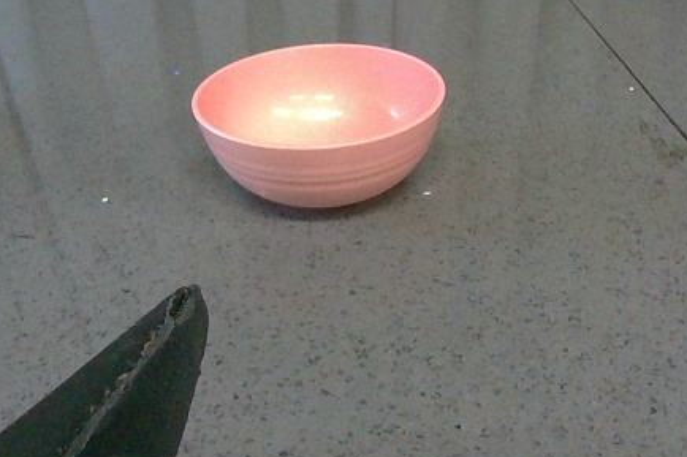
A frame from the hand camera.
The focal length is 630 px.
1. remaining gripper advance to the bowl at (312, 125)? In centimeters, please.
Close to 28.0cm.
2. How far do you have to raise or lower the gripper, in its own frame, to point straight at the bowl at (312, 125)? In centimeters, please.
You'd move 11.3cm down.
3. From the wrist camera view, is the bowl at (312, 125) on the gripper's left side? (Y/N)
Y
